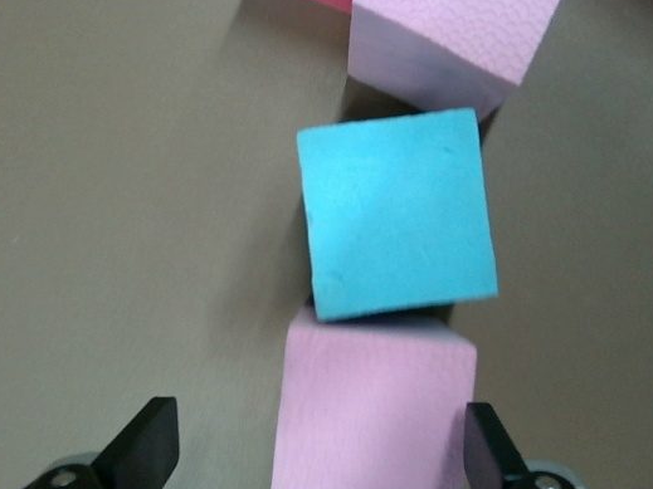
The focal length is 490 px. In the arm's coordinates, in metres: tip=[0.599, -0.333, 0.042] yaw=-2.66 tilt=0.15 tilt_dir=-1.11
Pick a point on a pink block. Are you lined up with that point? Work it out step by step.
Pink block: at (453, 11)
Going straight down, the gripper lands at: (321, 427)
Error right in the image ≈ 0.046 m
Error up in the image ≈ 0.134 m
Image right, in the arm's axes = (cos(yaw), sin(yaw)) = (cos(-2.66), sin(-2.66)) = (-0.886, -0.463)
Image up, in the arm's axes = (-sin(yaw), cos(yaw)) = (0.463, -0.886)
Move = error right × image right + error up × image up = 0.046 × (-0.886, -0.463) + 0.134 × (0.463, -0.886) = (0.021, -0.140) m
Target = tip + move = (0.599, -0.333) + (0.021, -0.140) = (0.620, -0.473) m
Distance to move = √(0.021² + (-0.140)²) = 0.142 m
Lined up (within 0.02 m)? 0.142 ≥ 0.02, so no
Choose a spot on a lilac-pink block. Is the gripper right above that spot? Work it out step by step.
Lilac-pink block: at (378, 389)
Going straight down, the gripper lands at: (321, 427)
Error right in the image ≈ 0.019 m
Error up in the image ≈ 0.015 m
Image right, in the arm's axes = (cos(yaw), sin(yaw)) = (cos(-2.66), sin(-2.66)) = (-0.886, -0.463)
Image up, in the arm's axes = (-sin(yaw), cos(yaw)) = (0.463, -0.886)
Move = error right × image right + error up × image up = 0.019 × (-0.886, -0.463) + 0.015 × (0.463, -0.886) = (-0.010, -0.022) m
Target = tip + move = (0.599, -0.333) + (-0.010, -0.022) = (0.589, -0.355) m
Distance to move = √((-0.010)² + (-0.022)²) = 0.024 m
Lined up (within 0.02 m)? 0.024 ≥ 0.02, so no
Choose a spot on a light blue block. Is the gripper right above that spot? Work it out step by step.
Light blue block: at (394, 190)
Going straight down, the gripper lands at: (321, 427)
Error right in the image ≈ 0.026 m
Error up in the image ≈ 0.078 m
Image right, in the arm's axes = (cos(yaw), sin(yaw)) = (cos(-2.66), sin(-2.66)) = (-0.886, -0.463)
Image up, in the arm's axes = (-sin(yaw), cos(yaw)) = (0.463, -0.886)
Move = error right × image right + error up × image up = 0.026 × (-0.886, -0.463) + 0.078 × (0.463, -0.886) = (0.013, -0.081) m
Target = tip + move = (0.599, -0.333) + (0.013, -0.081) = (0.612, -0.414) m
Distance to move = √(0.013² + (-0.081)²) = 0.082 m
Lined up (within 0.02 m)? 0.082 ≥ 0.02, so no
